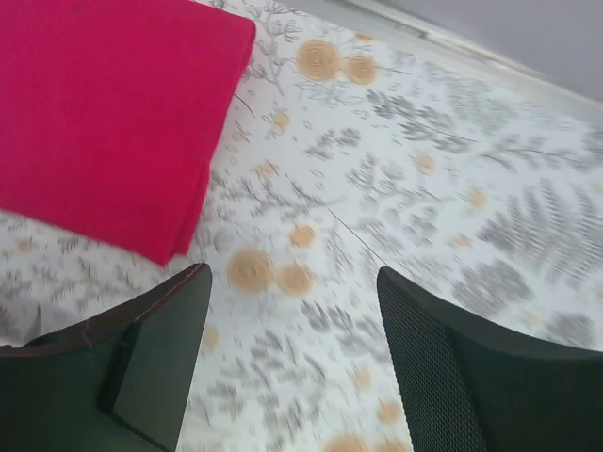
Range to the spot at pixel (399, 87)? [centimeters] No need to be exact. 34 cm.
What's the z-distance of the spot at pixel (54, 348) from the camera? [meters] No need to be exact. It's 0.07 m away.
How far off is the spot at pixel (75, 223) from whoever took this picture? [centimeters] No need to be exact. Approximately 30 cm.
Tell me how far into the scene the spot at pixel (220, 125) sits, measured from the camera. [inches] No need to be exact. Depth: 12 in.
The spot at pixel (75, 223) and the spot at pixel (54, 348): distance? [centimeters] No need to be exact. They're about 27 cm apart.
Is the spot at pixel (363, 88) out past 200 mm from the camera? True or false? true
